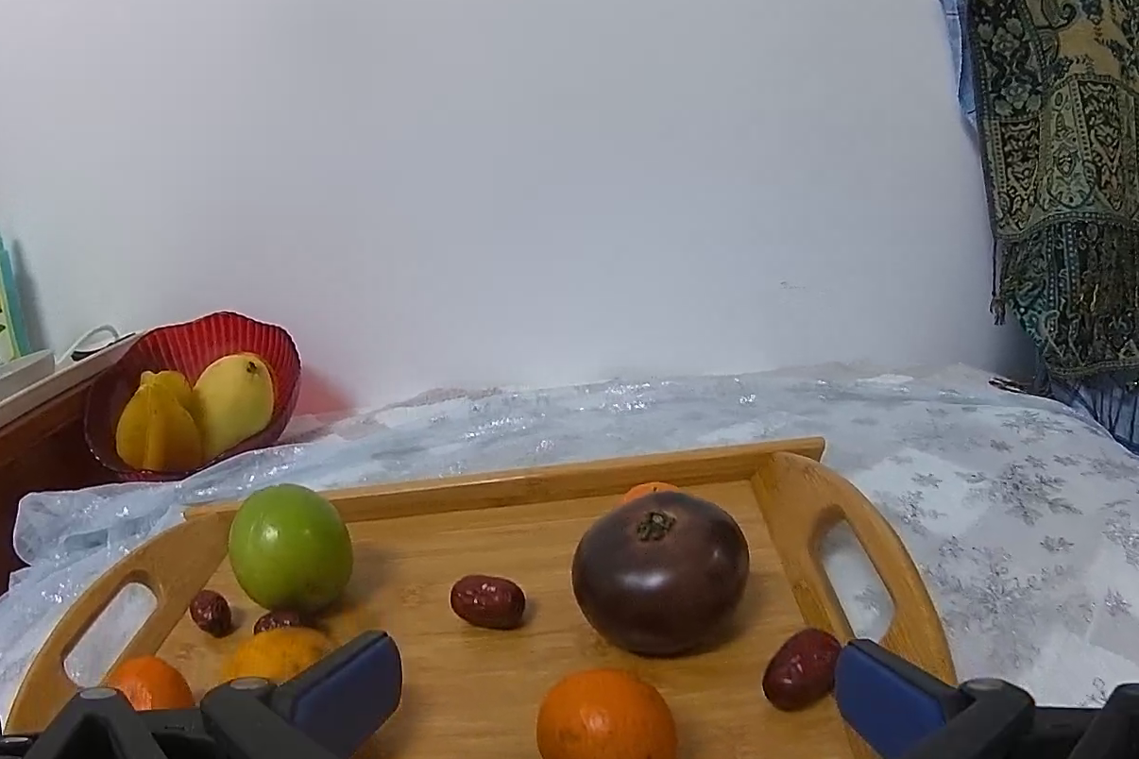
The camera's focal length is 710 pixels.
- For the wooden tray at (458, 751) and the red bowl at (180, 346), whose distance to the camera is larger?
(A) the red bowl (B) the wooden tray
- A
- The dark purple fruit at (663, 568): how wide?
(A) 129 millimetres (B) 91 millimetres (C) 65 millimetres (D) 46 millimetres
- C
